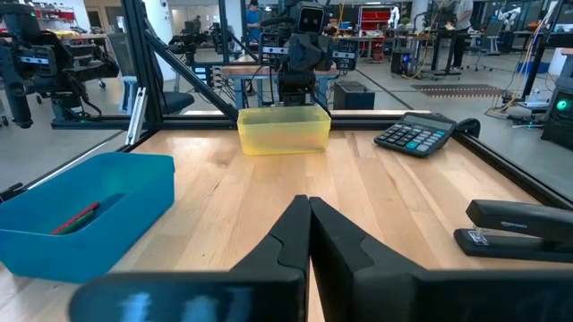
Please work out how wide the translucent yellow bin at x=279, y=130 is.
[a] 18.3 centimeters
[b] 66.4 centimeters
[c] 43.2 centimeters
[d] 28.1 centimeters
a
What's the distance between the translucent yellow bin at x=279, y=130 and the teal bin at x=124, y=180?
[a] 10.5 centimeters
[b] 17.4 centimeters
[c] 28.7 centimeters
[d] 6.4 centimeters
c
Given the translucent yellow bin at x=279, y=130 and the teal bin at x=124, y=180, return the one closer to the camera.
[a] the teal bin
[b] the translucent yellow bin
a
